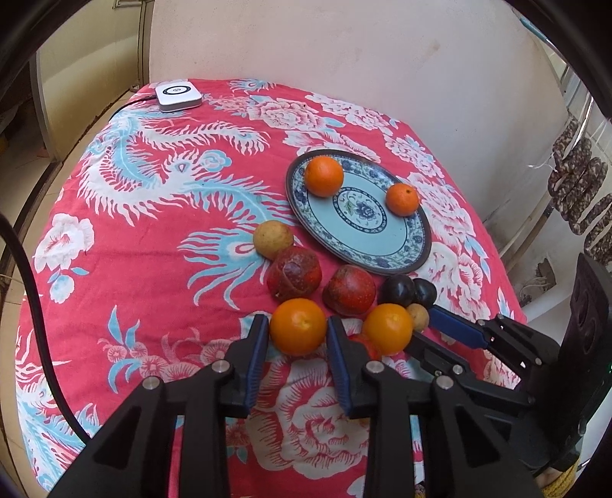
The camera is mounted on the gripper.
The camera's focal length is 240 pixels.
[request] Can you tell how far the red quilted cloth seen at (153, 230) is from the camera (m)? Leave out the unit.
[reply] 0.146
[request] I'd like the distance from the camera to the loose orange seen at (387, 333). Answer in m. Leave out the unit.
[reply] 0.124
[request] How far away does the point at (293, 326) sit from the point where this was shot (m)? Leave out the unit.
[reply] 0.113
